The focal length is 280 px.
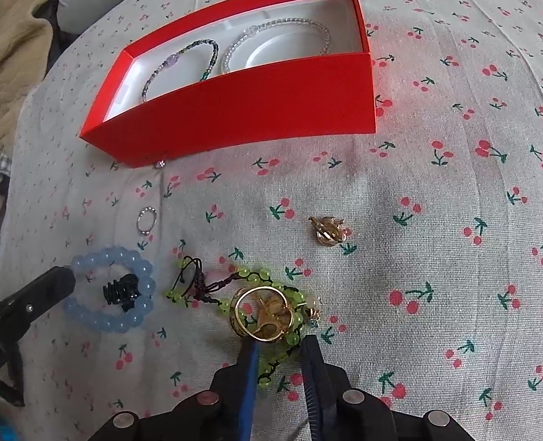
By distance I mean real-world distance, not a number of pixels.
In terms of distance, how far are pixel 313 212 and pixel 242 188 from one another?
0.136 feet

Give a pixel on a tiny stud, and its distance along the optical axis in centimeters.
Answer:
(160, 163), 18.8 centimeters

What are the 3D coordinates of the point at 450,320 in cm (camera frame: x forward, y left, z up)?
(9.1, -7.3, -3.8)

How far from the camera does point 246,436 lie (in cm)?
6.1

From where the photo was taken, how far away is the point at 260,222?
0.456ft

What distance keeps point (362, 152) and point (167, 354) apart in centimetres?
15.0

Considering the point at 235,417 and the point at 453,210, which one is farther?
the point at 453,210

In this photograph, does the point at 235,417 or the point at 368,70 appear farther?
the point at 368,70

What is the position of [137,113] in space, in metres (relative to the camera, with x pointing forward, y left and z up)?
(0.136, 0.073, 0.062)

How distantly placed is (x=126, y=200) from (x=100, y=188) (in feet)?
0.14

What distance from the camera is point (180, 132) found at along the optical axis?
6.08 inches

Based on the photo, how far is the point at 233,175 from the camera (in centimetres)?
15.5

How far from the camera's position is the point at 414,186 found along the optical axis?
0.12m

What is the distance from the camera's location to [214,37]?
6.35 inches

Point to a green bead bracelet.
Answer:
[274,364]

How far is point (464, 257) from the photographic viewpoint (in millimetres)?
99

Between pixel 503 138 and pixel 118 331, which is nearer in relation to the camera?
pixel 503 138

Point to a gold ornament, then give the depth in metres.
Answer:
(266, 314), 0.122 metres

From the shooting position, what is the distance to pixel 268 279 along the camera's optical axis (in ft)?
0.42

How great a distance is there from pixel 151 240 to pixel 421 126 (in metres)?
0.17
